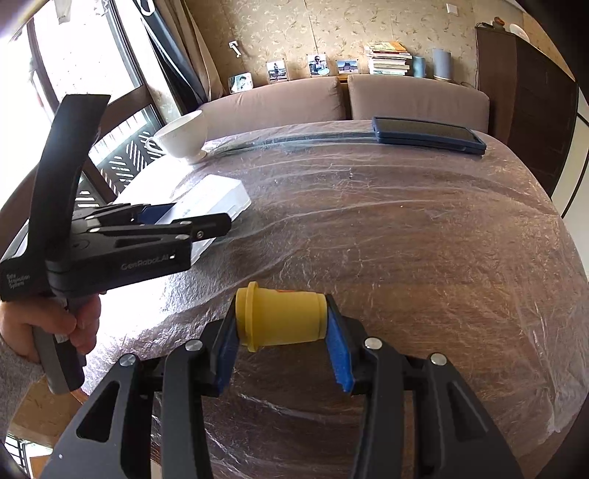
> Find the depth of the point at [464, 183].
17.0 cm
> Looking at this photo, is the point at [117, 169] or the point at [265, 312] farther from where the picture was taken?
the point at [117, 169]
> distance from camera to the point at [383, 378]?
5.6 cm
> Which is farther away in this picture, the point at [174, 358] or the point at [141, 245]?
the point at [141, 245]
